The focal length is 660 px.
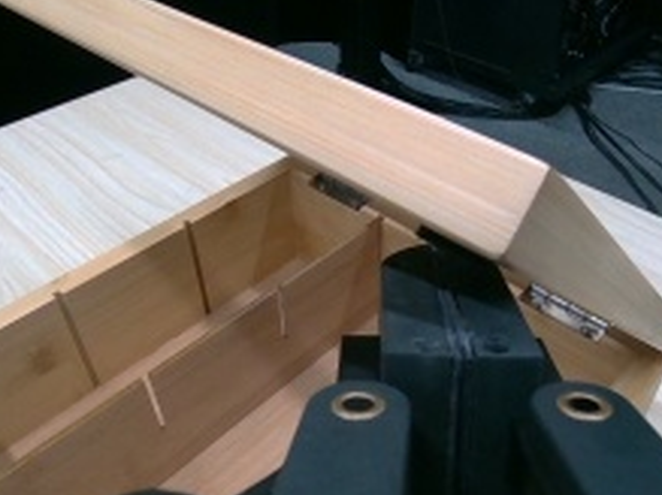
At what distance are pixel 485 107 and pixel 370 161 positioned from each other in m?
1.87

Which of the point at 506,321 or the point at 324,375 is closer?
the point at 506,321

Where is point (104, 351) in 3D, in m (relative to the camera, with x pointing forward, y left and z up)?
(0.331, 0.111, -0.052)

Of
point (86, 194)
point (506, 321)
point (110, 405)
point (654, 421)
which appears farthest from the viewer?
point (86, 194)

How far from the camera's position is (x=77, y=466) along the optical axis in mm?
255

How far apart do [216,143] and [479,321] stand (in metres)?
0.48

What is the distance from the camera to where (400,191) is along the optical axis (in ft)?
0.27

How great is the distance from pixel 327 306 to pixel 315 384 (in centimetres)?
4.2

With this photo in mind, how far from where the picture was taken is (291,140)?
0.308 ft

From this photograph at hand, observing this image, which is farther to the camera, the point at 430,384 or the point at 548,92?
the point at 548,92

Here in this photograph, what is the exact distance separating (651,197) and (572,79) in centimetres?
48.1

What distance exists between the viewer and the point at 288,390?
335 millimetres

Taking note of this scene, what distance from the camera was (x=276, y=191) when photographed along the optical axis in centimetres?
36.2

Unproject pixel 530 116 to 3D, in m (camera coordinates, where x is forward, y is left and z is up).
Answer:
(1.834, -0.568, 0.373)

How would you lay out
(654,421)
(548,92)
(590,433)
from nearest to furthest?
(590,433) → (654,421) → (548,92)

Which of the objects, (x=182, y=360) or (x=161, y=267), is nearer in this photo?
(x=182, y=360)

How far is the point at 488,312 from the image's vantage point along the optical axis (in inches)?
3.43

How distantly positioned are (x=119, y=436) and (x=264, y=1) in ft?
5.23

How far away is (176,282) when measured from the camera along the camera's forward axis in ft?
1.13

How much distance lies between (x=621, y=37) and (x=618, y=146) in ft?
1.75

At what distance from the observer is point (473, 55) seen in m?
1.89

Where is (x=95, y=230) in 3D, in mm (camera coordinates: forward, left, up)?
(457, 158, 11)

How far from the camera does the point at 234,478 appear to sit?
299 millimetres
